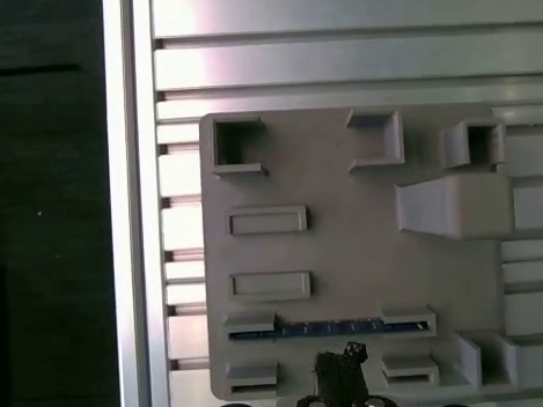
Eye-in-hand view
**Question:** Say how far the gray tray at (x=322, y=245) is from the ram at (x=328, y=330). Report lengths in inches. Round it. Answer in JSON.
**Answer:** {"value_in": 2}

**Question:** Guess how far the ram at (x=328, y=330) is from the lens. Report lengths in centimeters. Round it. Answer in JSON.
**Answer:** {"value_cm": 32}

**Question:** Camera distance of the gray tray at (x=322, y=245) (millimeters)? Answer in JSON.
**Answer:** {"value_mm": 331}

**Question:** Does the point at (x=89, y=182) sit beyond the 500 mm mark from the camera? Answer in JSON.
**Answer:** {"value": true}

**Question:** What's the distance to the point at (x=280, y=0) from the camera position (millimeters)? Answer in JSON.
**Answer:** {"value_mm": 342}

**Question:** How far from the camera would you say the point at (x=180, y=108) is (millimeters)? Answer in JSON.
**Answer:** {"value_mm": 346}

